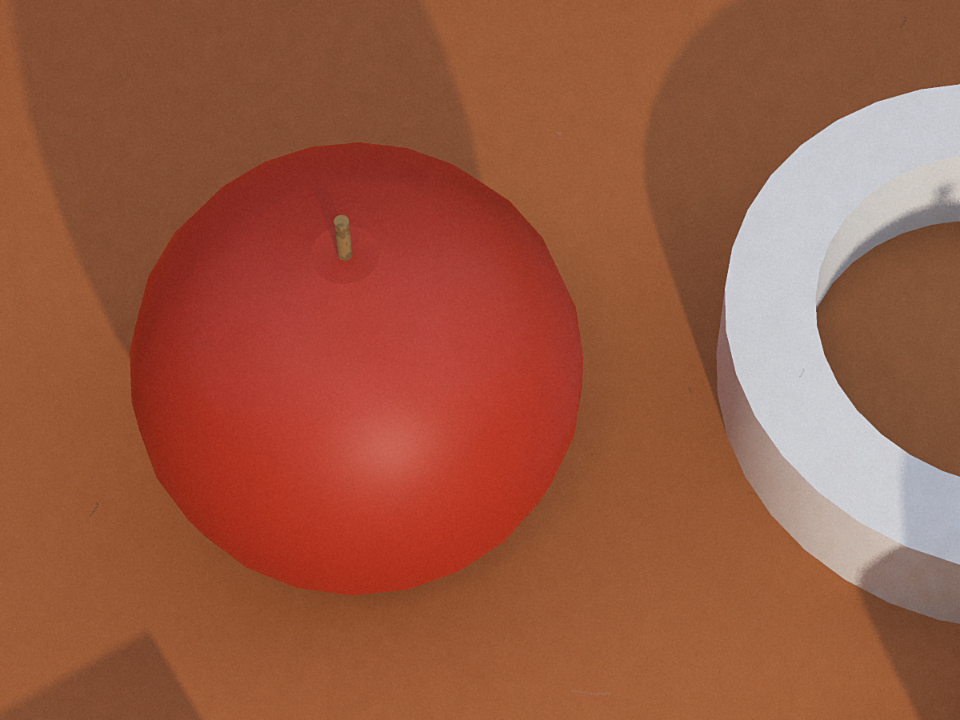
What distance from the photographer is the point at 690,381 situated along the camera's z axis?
49.7 centimetres

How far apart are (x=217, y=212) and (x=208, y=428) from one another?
0.040 m

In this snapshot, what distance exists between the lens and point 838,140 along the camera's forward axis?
0.497 m

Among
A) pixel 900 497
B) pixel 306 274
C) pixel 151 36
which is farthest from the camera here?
pixel 151 36

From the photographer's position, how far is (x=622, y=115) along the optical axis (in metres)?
0.531

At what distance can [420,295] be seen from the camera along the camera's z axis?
0.420m

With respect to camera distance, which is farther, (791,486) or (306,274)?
(791,486)

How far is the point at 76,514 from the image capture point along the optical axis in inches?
19.03

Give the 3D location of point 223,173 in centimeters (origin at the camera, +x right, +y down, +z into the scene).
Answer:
(-5.4, -4.0, 52.5)

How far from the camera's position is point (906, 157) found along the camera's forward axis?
0.495 meters

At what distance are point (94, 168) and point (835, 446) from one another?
171 mm

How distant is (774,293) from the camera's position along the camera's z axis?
47.9 cm

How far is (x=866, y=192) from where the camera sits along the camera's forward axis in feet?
1.610

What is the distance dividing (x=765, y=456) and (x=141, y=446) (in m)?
0.123

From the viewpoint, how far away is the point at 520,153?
0.526m

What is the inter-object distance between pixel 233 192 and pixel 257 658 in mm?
90

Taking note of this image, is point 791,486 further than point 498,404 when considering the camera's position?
Yes

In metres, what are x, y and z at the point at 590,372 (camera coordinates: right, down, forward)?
(0.022, 0.002, 0.498)

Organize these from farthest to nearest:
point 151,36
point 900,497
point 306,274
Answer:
point 151,36 > point 900,497 > point 306,274

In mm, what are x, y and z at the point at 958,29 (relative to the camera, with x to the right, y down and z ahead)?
(105, -72, 542)

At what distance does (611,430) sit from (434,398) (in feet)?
0.268

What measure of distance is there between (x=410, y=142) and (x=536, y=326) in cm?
10.8
